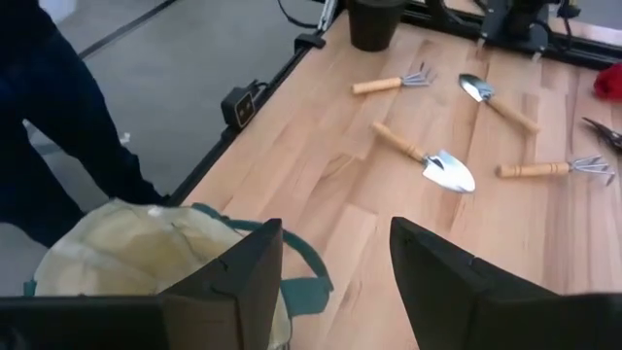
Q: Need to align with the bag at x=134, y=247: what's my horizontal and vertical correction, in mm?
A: Left: 173 mm and down: 109 mm
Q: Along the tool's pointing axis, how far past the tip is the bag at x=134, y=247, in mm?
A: About 155 mm
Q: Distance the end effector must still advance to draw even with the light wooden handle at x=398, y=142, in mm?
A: About 362 mm
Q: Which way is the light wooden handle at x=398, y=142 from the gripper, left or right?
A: Right
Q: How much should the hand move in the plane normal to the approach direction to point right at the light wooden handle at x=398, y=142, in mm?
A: Right: 125 mm and down: 61 mm
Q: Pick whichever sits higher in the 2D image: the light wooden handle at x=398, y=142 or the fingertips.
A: The light wooden handle at x=398, y=142
